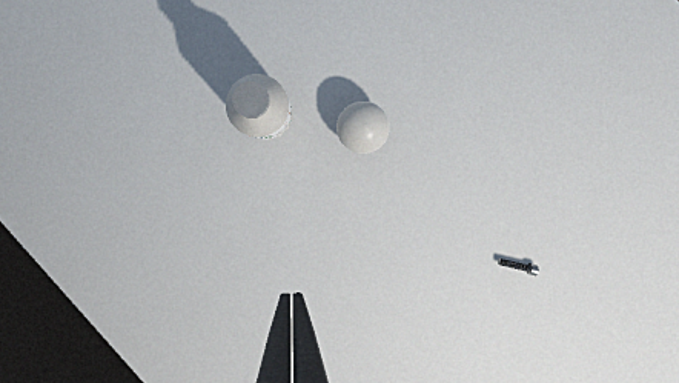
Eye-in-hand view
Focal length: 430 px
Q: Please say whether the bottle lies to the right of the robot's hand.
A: Nope.
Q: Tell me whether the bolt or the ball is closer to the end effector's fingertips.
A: The ball.
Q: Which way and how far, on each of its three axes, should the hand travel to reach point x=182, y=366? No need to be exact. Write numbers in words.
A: Left one hundred twenty-six millimetres / down three hundred twenty-three millimetres / forward two hundred sixty-three millimetres.
